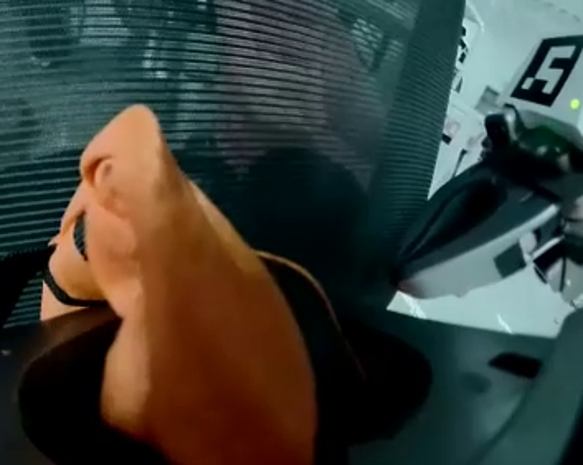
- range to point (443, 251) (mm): 150
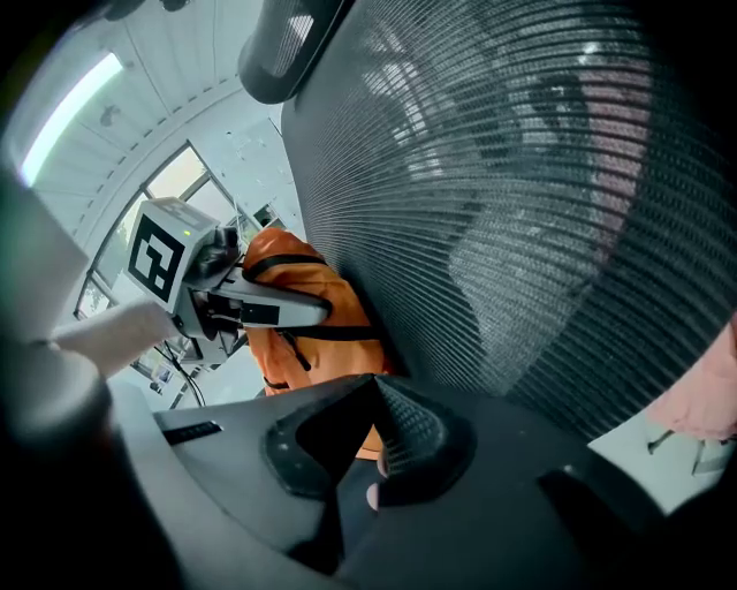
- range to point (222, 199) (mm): 2000
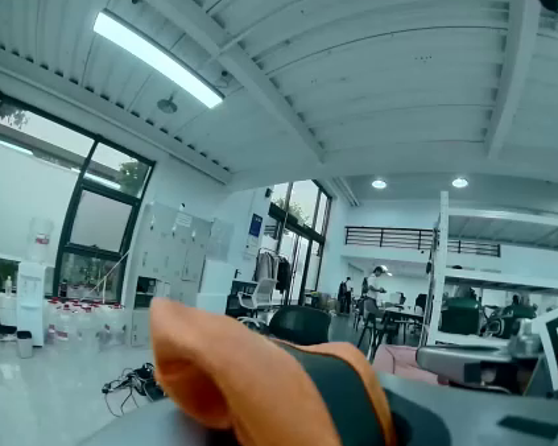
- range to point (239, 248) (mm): 4011
